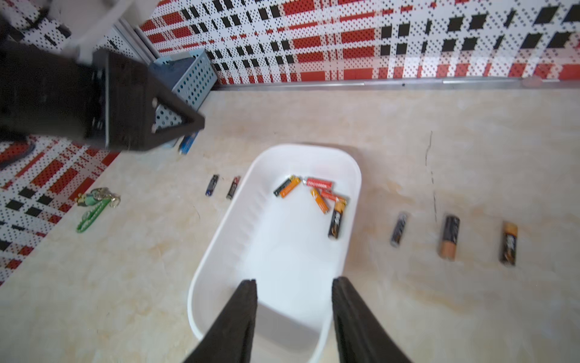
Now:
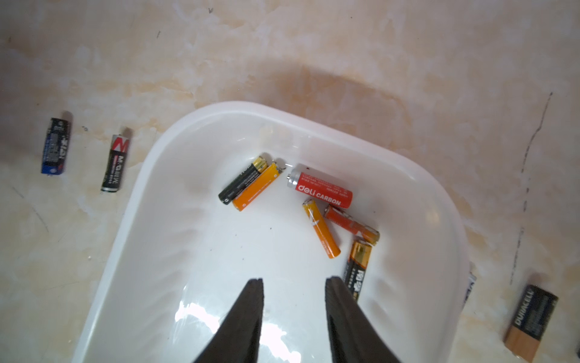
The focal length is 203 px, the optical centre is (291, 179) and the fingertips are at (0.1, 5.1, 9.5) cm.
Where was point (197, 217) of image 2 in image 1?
[263, 202]
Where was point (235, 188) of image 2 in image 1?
[281, 189]
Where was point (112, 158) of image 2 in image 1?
[232, 185]
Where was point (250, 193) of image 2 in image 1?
[287, 190]
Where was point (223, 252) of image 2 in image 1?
[274, 218]
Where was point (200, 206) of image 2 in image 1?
[265, 197]
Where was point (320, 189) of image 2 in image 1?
[318, 182]
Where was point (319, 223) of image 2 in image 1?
[318, 197]
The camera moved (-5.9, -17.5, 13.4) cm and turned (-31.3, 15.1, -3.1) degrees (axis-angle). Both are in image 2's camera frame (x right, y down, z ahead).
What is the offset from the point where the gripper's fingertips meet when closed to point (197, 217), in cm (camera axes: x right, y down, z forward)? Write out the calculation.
Match in image 1: (263, 202)
Lens distortion: small
Corrected for the turn = (263, 202) rotated by (31.3, -15.1, 3.1) degrees = (199, 78)
Disparity in y = 78 - 217 = -139 px
Pixels from centre = 78 - 179 = -101 px
Depth = (focal length * move down - pixels from centre * move ahead) / disparity = (203 * (-17.5) - (-101) * 13.4) / (-139) = (-3552.5 - (-1353.4)) / (-139) = -2199.1 / (-139) = 15.8 cm
Right of the camera: about -7.4 cm
Down from the camera: about 2.8 cm
Offset = (right, down, depth) - fingertips = (-7.4, 2.8, 15.8) - (0.1, 5.1, 9.5) = (-7.5, -2.3, 6.3) cm
Is that point where the fingertips would close? no
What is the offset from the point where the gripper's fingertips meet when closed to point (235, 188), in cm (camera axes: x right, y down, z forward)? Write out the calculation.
Match in image 1: (281, 189)
Lens distortion: small
Corrected for the turn = (281, 189) rotated by (31.3, -15.1, 3.1) degrees = (221, 63)
Disparity in y = 63 - 188 = -125 px
Pixels from centre = 63 - 179 = -116 px
Depth = (focal length * move down - pixels from centre * move ahead) / disparity = (203 * (-17.5) - (-116) * 13.4) / (-125) = (-3552.5 - (-1554.4)) / (-125) = -1998.1 / (-125) = 16.0 cm
Right of the camera = (x - centre x) * depth / focal length = (235 - 291) * 16.0 / 203 = -4.4 cm
Down from the camera = (y - centre y) * depth / focal length = (188 - 179) * 16.0 / 203 = 0.7 cm
Offset = (right, down, depth) - fingertips = (-4.4, 0.7, 16.0) - (0.1, 5.1, 9.5) = (-4.5, -4.4, 6.5) cm
Is that point where the fingertips would close? no
